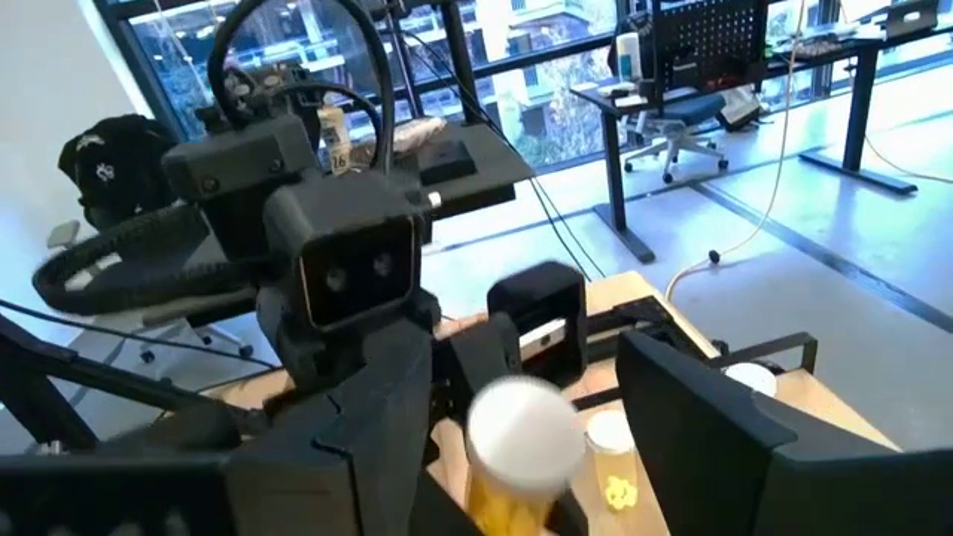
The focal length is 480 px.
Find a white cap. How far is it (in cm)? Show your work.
Position in the image: (524, 432)
Endpoints: (472, 403), (578, 465)
Size in pixels = sqrt((578 - 472)^2 + (465 - 403)^2) = 123 px
Actual size ≈ 2.6 cm
Distance from the camera = focal length * actual size / size in pixels = 480 * 2.6 / 123 = 10.1 cm
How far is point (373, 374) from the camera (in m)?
0.081
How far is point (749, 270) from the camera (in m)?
2.141
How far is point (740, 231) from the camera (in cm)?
243.6
